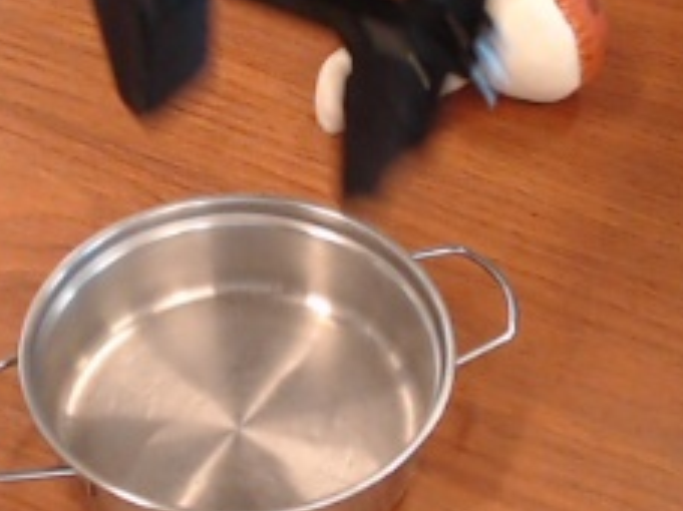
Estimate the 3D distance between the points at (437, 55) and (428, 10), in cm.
1.1
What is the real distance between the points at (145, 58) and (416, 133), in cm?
6.2
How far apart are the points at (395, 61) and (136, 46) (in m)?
0.067
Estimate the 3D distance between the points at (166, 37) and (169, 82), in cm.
1.3
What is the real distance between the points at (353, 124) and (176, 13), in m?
0.056
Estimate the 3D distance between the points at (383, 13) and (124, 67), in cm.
7.1
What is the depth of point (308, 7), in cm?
37.6
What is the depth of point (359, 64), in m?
0.364
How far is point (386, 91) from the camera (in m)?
0.365
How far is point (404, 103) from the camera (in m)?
0.365
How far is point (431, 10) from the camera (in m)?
0.358
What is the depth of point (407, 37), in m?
0.356
